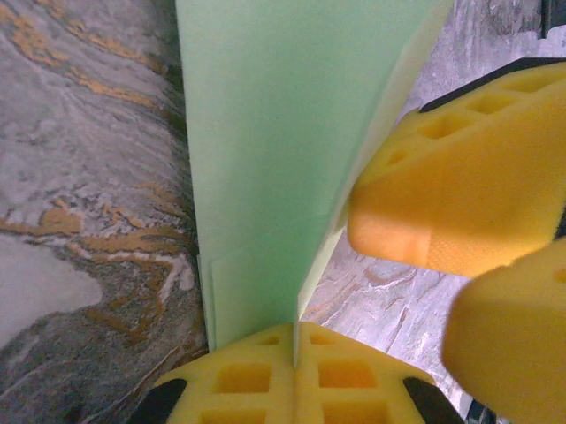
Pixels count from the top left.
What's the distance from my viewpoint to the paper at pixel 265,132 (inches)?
2.9
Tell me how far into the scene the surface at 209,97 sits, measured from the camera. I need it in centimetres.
6.6
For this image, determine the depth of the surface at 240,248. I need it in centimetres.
7.7
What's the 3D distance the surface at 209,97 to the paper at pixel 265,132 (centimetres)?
1.4
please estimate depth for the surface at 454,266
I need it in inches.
2.9
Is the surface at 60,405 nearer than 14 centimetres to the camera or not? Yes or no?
Yes
